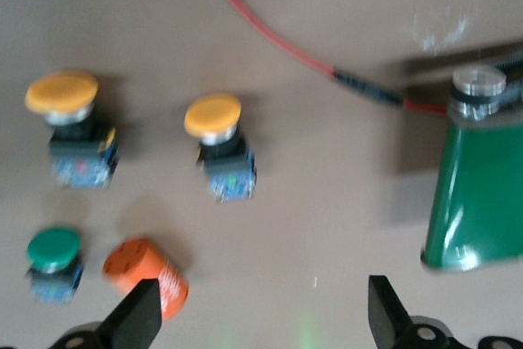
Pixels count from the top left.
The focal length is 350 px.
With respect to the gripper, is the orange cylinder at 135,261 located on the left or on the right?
left
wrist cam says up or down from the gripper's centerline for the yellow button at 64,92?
up
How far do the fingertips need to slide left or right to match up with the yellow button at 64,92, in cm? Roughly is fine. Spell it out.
left: thirteen centimetres
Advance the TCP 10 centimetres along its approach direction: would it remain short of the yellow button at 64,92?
no
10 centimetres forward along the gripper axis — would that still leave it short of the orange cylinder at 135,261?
yes
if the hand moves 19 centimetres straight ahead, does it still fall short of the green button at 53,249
no
